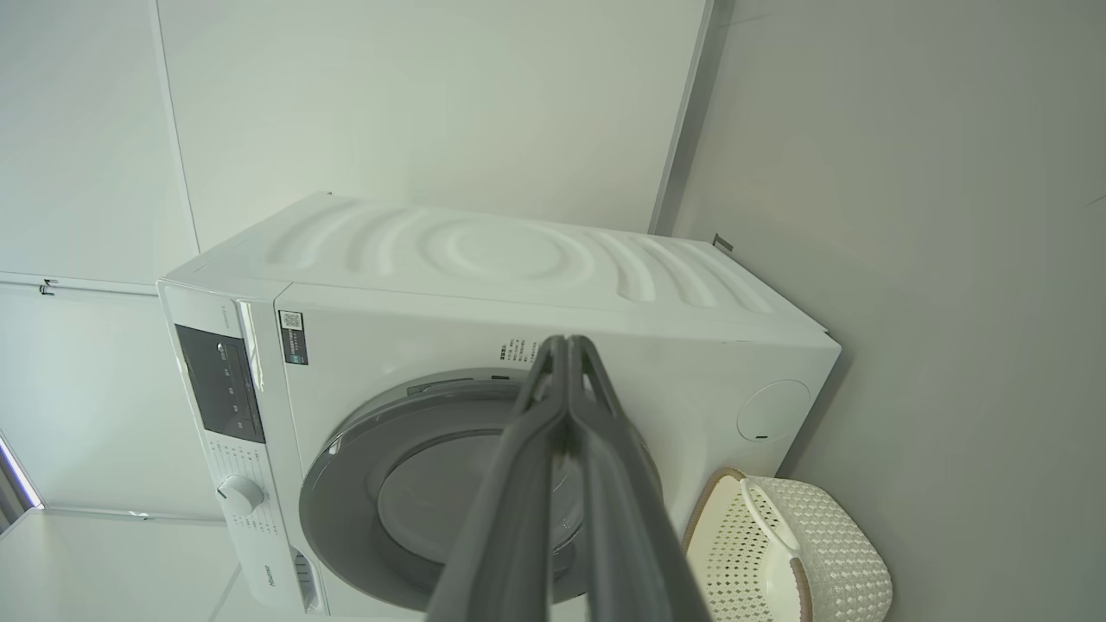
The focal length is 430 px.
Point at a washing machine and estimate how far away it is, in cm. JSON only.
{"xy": [366, 314], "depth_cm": 43.6}
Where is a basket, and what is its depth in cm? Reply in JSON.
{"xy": [765, 573], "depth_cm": 66.5}
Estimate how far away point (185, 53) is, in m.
0.865
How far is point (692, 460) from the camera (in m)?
0.605
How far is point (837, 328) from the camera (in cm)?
60.0
